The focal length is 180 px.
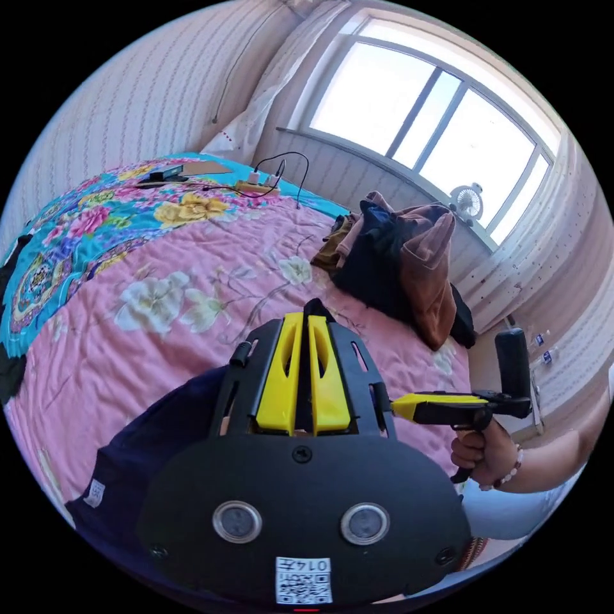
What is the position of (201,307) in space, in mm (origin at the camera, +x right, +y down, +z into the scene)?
(-163, -8, 243)

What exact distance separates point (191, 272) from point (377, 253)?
1.268ft

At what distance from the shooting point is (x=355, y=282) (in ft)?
1.307

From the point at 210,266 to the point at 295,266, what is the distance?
18.5 cm

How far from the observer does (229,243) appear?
1.215 feet

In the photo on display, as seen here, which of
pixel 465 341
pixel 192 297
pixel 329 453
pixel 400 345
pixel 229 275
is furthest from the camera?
pixel 465 341

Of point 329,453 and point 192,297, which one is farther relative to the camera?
point 192,297

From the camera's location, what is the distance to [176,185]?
0.483 meters

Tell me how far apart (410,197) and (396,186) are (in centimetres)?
13.7

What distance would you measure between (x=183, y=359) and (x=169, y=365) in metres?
0.023

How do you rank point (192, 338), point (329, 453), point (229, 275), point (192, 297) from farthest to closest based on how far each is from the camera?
1. point (229, 275)
2. point (192, 297)
3. point (192, 338)
4. point (329, 453)

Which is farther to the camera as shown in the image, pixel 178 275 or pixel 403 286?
pixel 403 286

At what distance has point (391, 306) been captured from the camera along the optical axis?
40.7cm

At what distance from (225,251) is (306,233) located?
269mm

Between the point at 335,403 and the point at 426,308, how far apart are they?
42.9cm

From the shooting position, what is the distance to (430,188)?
1064mm

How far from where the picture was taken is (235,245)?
0.370 metres

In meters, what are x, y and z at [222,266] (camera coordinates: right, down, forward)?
(-0.165, -0.089, 0.313)

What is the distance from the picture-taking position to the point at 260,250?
390mm

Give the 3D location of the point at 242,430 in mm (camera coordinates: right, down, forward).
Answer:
(-25, 43, 55)

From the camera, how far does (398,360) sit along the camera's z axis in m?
0.336

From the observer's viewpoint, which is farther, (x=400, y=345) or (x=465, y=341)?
(x=465, y=341)

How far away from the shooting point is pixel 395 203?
1.155 m
